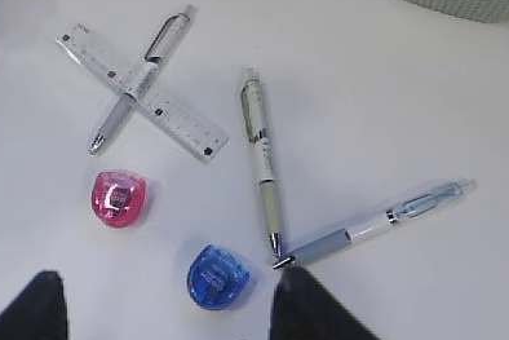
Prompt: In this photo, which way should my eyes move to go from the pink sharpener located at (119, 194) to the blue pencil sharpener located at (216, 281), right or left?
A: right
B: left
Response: A

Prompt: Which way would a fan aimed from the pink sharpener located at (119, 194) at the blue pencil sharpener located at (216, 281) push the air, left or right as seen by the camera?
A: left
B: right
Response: B

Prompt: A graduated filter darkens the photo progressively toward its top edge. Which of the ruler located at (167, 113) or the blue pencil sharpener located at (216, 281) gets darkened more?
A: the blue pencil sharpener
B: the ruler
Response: B

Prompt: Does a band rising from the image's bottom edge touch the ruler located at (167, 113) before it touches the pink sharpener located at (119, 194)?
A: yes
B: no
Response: B

